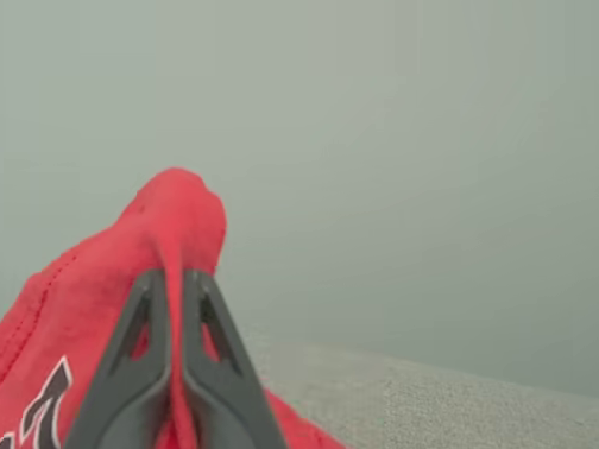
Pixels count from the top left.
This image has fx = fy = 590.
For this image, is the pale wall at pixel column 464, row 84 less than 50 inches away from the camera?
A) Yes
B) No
A) Yes
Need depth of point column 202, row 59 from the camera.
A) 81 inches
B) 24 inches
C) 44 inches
B) 24 inches
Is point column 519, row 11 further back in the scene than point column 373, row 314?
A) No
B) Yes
A) No
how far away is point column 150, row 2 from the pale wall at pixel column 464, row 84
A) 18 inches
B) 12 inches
B) 12 inches
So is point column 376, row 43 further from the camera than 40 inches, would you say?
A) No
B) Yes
A) No
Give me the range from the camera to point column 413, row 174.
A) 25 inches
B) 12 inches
A) 25 inches
